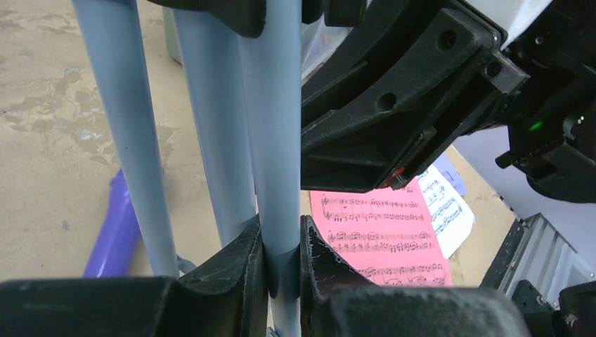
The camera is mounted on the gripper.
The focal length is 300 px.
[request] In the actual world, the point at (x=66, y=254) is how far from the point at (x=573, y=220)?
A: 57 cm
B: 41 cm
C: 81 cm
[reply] C
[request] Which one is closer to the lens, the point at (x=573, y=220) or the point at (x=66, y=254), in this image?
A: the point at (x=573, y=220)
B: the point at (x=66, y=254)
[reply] B
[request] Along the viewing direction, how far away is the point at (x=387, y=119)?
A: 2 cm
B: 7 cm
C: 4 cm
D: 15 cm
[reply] D
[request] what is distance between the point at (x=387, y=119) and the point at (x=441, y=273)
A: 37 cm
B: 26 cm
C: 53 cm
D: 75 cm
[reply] A
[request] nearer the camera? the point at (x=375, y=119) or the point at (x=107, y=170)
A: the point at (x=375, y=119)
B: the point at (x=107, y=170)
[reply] A
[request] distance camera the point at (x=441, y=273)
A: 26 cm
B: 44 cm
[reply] B
